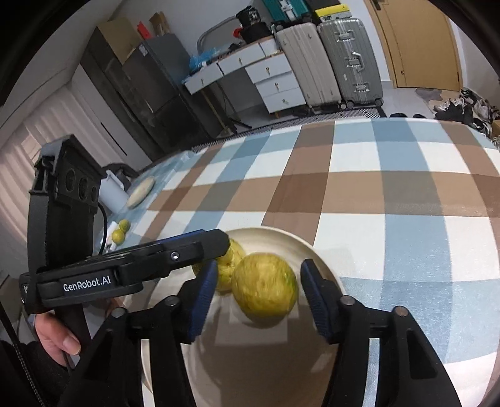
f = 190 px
**Question:** With the gripper opened to 3.1 centimetres, will the yellow fruit seen at (265,286) fit between the fingers? Yes or no?
**Answer:** No

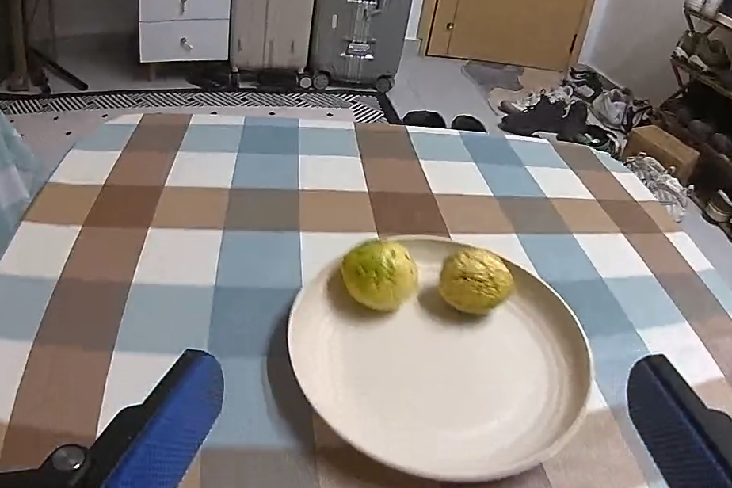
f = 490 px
**Question:** With the gripper opened to 2.5 centimetres, will the greener fruit seen at (379,274) fit between the fingers? Yes or no?
**Answer:** No

